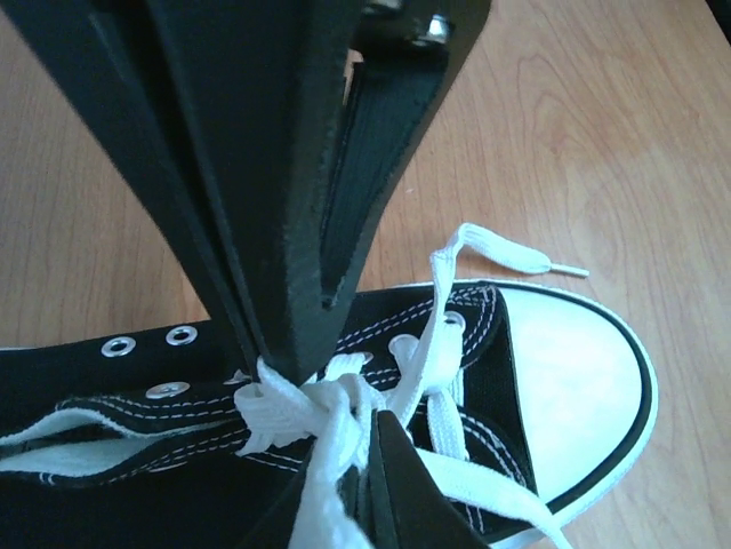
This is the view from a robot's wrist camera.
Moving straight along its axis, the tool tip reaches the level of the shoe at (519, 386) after 3.7 centimetres.
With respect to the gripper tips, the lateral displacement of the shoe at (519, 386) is 4.7 centimetres to the right.
